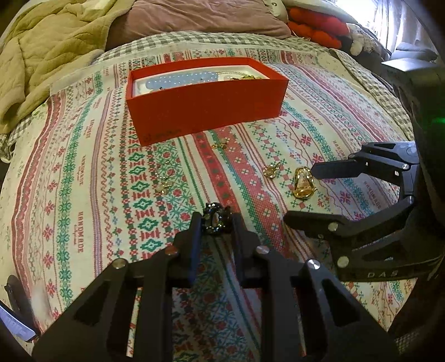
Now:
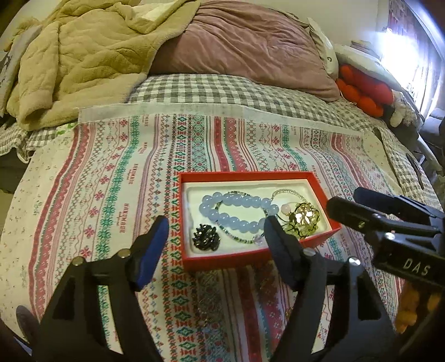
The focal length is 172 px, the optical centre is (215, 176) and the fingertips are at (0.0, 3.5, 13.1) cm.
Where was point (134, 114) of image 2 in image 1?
[96, 70]
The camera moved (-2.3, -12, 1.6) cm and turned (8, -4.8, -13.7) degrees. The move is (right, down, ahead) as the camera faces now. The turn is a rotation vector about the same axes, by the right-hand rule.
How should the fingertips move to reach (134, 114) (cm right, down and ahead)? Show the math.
In image 1: (96, 70)
Lens distortion: too large to triangulate
Depth ≈ 27.8 cm
Right of the camera ≈ -14.9 cm
Down from the camera ≈ -11.5 cm
From the fingertips = (right, down, depth) - fingertips = (-14.9, -11.5, 27.8) - (0.0, 3.5, 13.1) = (-14.9, -15.0, 14.7) cm
Between the fingers? no
